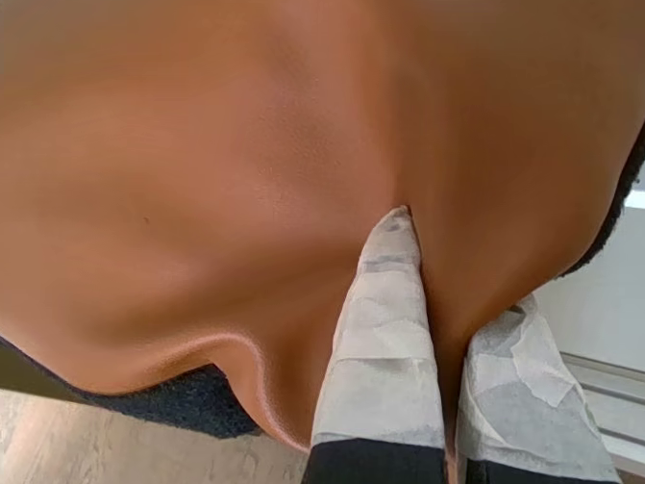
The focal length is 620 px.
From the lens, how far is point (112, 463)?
3.897ft

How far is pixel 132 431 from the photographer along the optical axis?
116.5 centimetres

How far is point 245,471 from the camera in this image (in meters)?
0.978

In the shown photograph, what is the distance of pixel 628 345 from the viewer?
649mm

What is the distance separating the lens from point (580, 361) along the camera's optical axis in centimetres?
67.4

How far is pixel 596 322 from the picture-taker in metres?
0.677

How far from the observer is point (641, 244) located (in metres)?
0.677

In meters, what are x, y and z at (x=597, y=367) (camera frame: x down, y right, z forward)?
(0.140, 0.308, 0.661)

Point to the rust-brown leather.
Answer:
(190, 132)

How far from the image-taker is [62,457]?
4.361 feet
